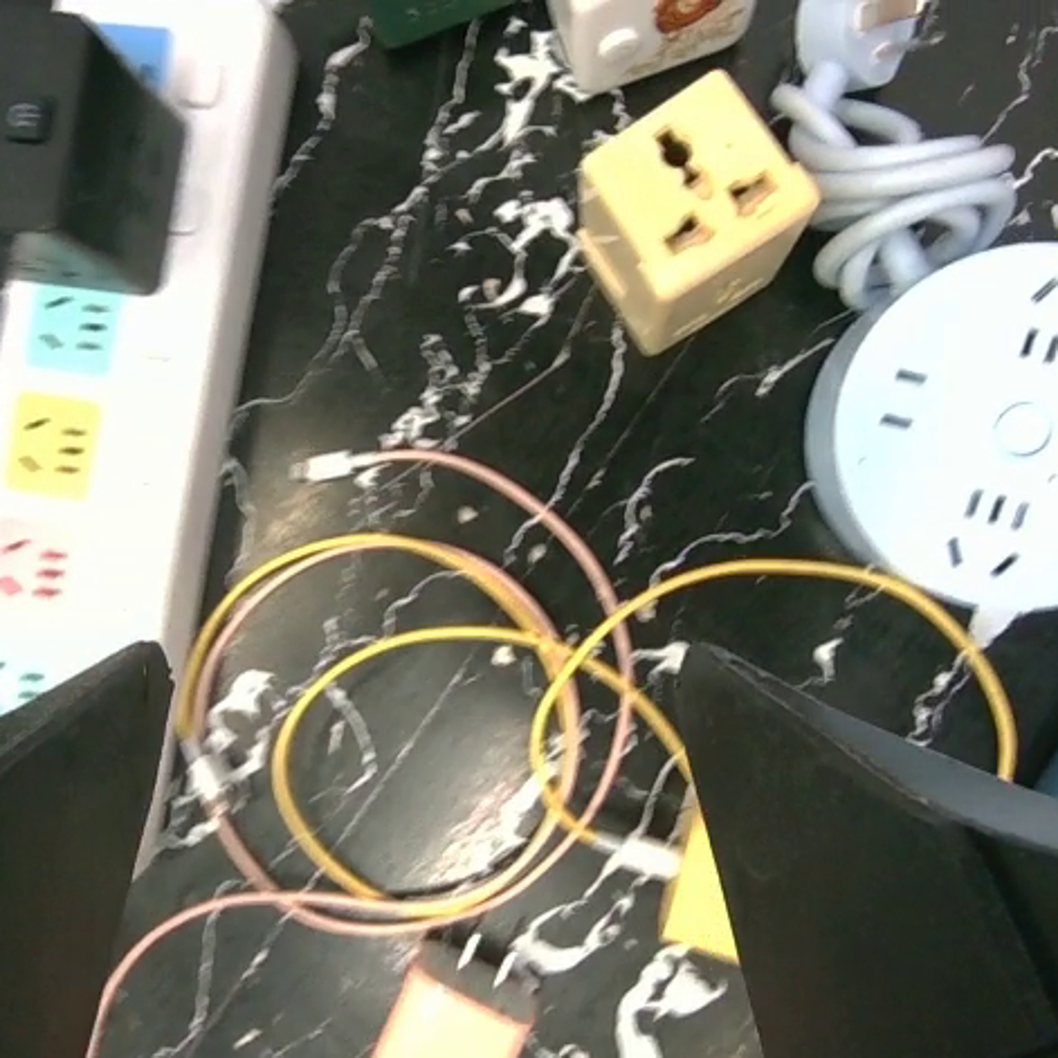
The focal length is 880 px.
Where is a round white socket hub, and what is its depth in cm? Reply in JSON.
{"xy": [973, 414], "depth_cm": 24.0}
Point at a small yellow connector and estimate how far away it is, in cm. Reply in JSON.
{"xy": [699, 203], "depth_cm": 22.3}
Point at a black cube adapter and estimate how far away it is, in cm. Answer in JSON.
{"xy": [25, 135], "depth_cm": 22.9}
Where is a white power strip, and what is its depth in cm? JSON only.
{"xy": [115, 387], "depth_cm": 29.0}
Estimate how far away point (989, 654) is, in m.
0.270
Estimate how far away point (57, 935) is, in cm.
10.5
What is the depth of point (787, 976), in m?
0.104
